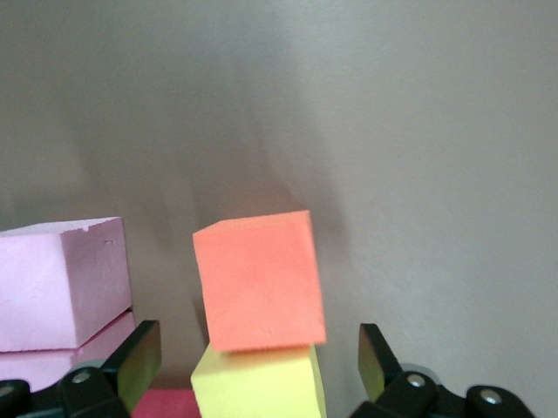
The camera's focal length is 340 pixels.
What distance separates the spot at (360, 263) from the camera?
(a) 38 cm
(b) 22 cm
b
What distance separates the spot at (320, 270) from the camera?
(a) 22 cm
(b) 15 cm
a
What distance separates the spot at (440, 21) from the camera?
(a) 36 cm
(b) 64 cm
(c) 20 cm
c
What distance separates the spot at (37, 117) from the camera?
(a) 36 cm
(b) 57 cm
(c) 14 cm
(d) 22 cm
d
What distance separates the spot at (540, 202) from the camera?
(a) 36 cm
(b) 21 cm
b
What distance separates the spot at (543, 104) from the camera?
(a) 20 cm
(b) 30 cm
a
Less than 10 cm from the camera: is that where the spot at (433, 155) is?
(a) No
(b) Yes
a
